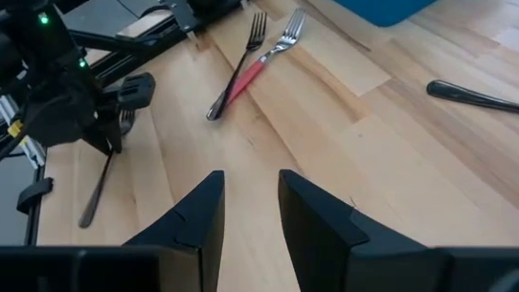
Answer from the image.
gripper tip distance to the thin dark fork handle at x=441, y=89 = 11 inches
